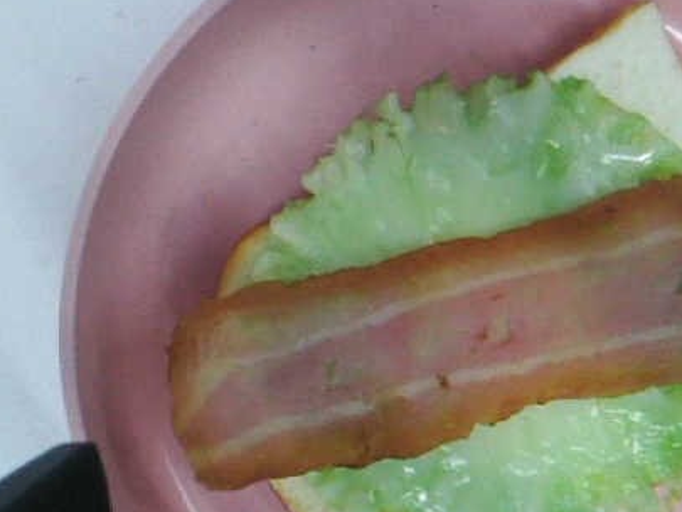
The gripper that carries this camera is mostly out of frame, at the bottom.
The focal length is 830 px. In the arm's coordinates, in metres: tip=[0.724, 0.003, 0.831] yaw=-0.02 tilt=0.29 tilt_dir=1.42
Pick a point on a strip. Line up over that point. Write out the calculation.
Strip: at (354, 366)
Where the gripper would land: (425, 420)
Offset right in the image ~ -0.014 m
Offset up in the image ~ 0.010 m
Image right, in the arm's axes = (cos(yaw), sin(yaw)) = (cos(-0.02), sin(-0.02)) = (1.000, -0.020)
Image up, in the arm's axes = (-sin(yaw), cos(yaw)) = (0.020, 1.000)
Move = offset right * image right + offset up * image up = -0.014 * (1.000, -0.020) + 0.010 * (0.020, 1.000) = (-0.014, 0.010) m
Target = tip + move = (0.724, 0.003) + (-0.014, 0.010) = (0.710, 0.013) m
Distance to move = sqrt((-0.014)**2 + 0.010**2) = 0.017 m
Lined up before moving (within 0.02 m)? 0.017 < 0.02, so yes
